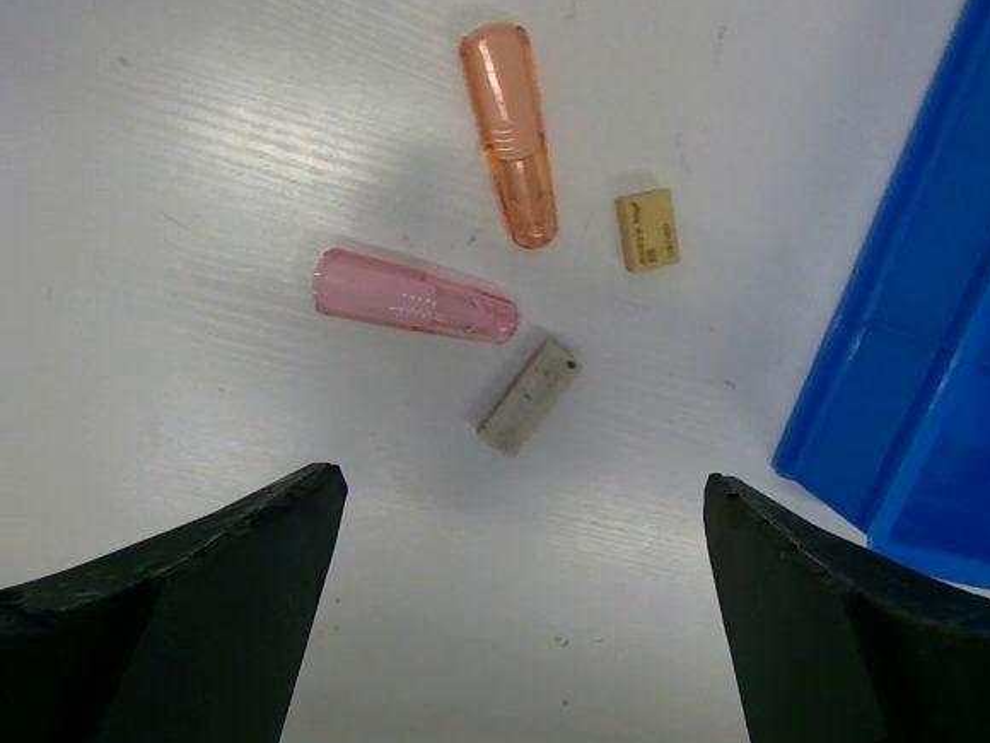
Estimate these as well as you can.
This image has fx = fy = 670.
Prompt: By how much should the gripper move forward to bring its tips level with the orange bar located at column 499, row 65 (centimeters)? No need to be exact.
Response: 18 centimeters

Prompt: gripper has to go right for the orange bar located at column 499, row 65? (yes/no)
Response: no

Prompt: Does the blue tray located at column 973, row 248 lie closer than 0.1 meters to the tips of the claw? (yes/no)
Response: no

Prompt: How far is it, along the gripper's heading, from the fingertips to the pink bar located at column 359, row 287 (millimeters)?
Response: 126 millimeters

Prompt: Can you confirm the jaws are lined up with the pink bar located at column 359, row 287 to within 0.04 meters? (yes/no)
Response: no

